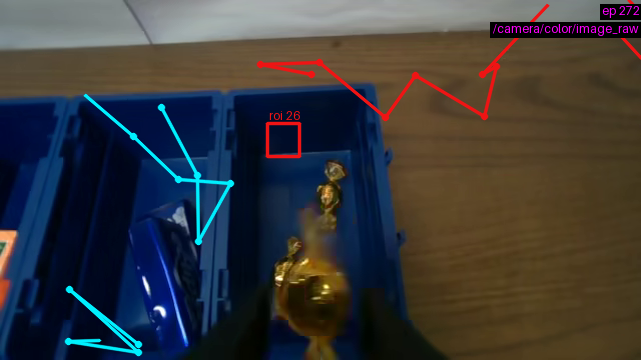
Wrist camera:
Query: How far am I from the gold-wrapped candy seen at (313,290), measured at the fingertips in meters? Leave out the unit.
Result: 0.01
